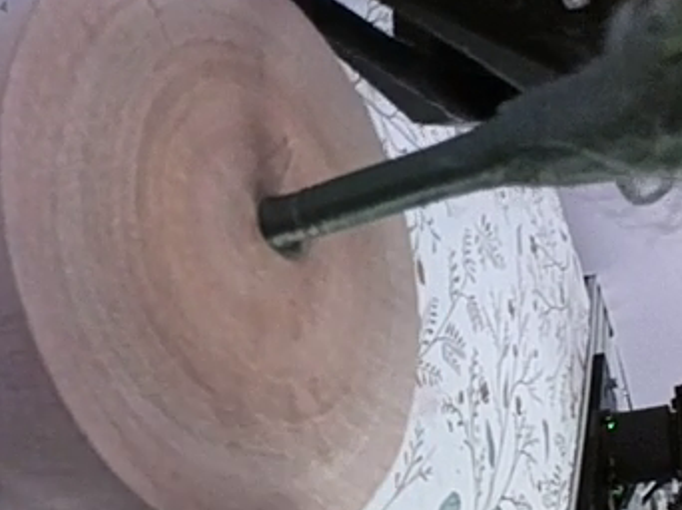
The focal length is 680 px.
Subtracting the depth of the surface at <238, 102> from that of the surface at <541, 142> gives -21mm.
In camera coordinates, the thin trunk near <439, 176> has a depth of 98mm.
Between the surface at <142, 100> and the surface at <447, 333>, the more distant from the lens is the surface at <447, 333>.
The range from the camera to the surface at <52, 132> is 76mm.
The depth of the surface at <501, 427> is 336mm.
